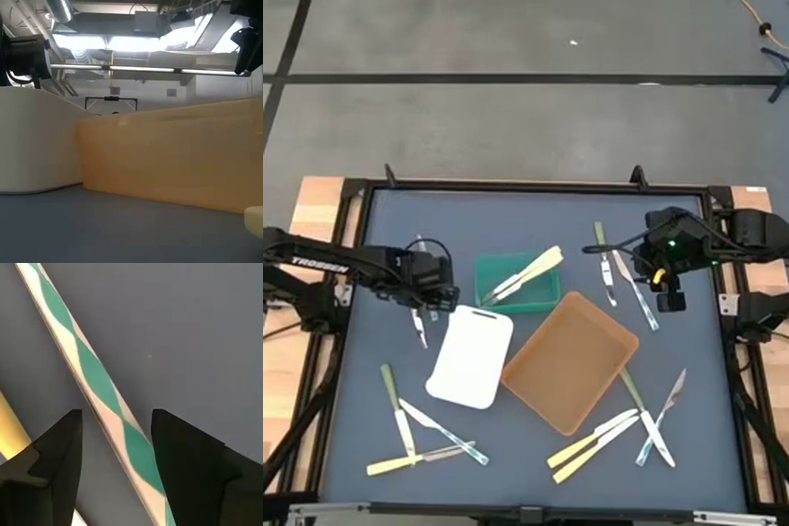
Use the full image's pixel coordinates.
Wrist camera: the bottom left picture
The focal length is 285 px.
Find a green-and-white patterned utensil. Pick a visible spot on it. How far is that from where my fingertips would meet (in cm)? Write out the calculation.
Where the fingertips would meet: at (116, 420), depth ≈ 11.0 cm
Green-and-white patterned utensil: at (83, 372), depth ≈ 10.5 cm
Forward = object depth - fingertip depth = 10.5 - 11.0 = -0.5 cm
Right of the fingertips ≈ -1.3 cm
Down from the fingertips ≈ -1.8 cm
Total distance = √(forward² + right² + down²) = √((-0.5)² + (-1.3)² + (-1.8)²) = 2.3 cm
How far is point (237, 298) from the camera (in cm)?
11.2
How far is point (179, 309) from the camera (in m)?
0.11
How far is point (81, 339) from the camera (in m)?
0.10
